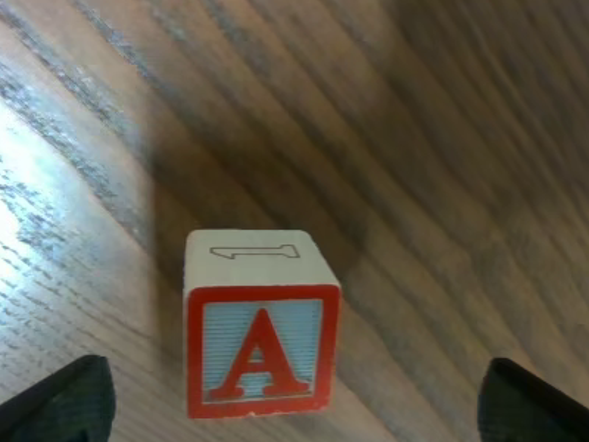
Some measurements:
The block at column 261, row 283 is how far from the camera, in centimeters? Around 8.8 cm.
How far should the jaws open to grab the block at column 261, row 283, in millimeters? Close to 29 mm.
